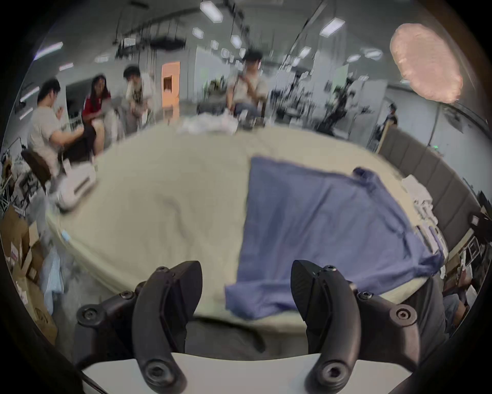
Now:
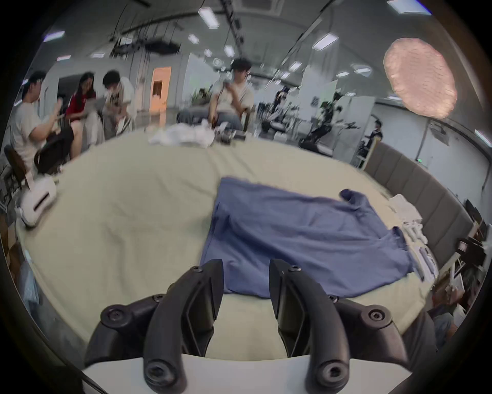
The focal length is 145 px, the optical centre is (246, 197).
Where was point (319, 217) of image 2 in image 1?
[334, 189]
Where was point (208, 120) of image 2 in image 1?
[229, 109]
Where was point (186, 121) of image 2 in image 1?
[208, 111]
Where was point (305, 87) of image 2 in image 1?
[316, 73]
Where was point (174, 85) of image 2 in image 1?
[185, 79]
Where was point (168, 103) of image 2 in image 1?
[180, 97]
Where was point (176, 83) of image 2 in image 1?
[186, 77]
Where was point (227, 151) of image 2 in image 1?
[251, 136]
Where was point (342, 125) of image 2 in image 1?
[357, 110]
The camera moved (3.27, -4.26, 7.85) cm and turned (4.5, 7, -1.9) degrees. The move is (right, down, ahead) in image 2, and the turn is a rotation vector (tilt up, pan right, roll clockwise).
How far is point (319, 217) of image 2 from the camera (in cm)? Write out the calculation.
Match in image 1: (334, 189)
Lens distortion: too large to triangulate
Depth ≈ 36.1 cm
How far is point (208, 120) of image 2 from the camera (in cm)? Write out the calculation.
Match in image 1: (229, 109)
Lens distortion: too large to triangulate
Depth ≈ 116.4 cm
